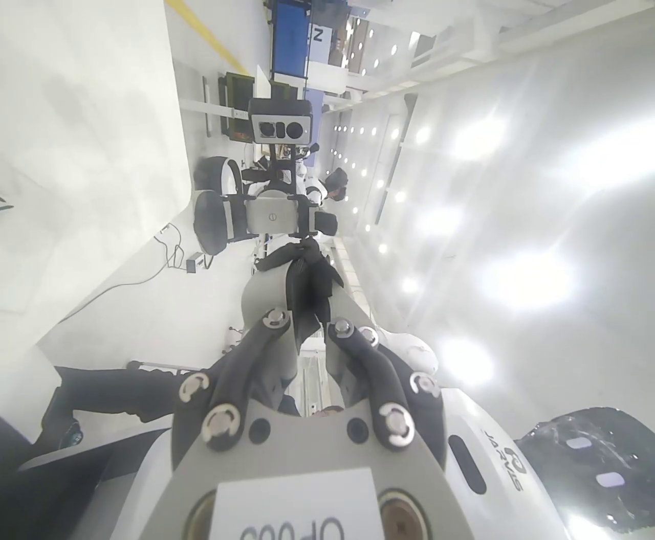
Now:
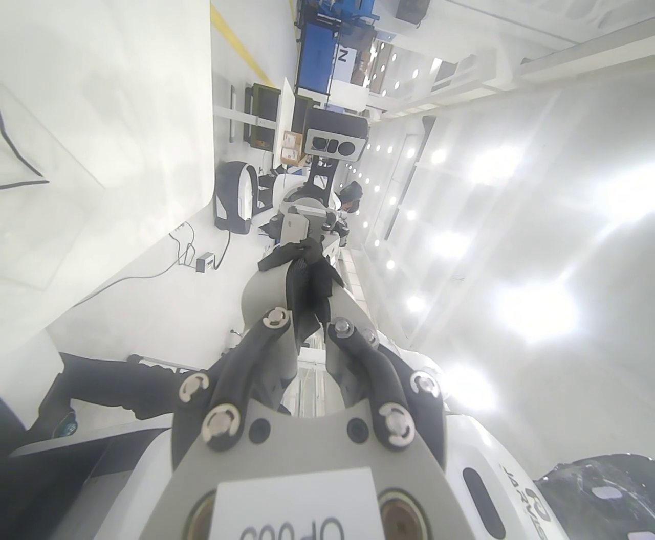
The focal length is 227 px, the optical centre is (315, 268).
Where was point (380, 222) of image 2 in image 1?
[370, 206]
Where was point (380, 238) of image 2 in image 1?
[370, 223]
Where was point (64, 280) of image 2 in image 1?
[43, 300]
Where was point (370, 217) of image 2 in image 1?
[359, 203]
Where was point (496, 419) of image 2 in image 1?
[492, 387]
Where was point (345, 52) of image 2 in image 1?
[320, 31]
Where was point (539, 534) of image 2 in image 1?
[515, 485]
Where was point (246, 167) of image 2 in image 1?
[228, 162]
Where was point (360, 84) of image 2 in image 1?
[338, 64]
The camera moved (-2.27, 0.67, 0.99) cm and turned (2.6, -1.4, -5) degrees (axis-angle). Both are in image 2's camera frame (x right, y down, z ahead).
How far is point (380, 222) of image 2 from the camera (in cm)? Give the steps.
Match in image 1: (370, 206)
Lens distortion: small
Without the rotation = (370, 206) rotated by (-2.6, 1.4, 5) degrees = (380, 222)
Shift in x = 380 - 380 = 0 px, too small to triangulate
Estimated depth ~ 640.9 cm
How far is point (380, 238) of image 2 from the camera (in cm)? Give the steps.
Match in image 1: (370, 223)
Lens distortion: small
Without the rotation = (370, 223) rotated by (-2.6, 1.4, 5) degrees = (379, 239)
Shift in x = 379 - 380 = -1 px, too small to triangulate
Estimated depth ~ 637.3 cm
